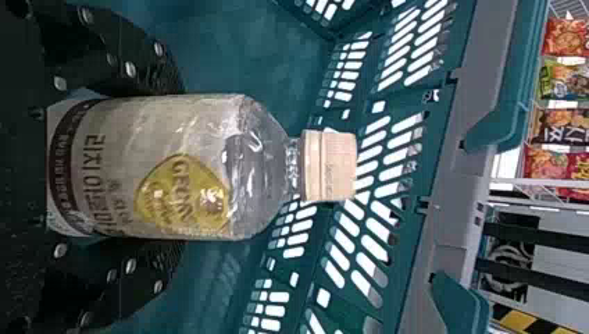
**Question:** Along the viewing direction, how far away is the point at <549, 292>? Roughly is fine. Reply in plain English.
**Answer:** 151 cm.

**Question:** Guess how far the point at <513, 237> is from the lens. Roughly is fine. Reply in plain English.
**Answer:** Close to 101 cm.

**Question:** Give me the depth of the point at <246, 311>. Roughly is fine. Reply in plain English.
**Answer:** I'd estimate 33 cm.

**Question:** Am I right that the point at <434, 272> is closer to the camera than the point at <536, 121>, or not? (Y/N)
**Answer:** Y

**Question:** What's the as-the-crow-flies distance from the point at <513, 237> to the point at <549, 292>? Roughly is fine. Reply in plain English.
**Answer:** Around 84 cm.

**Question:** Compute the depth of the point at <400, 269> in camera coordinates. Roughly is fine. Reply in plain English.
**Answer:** 19 cm.

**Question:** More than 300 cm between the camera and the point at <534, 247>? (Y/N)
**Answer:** N

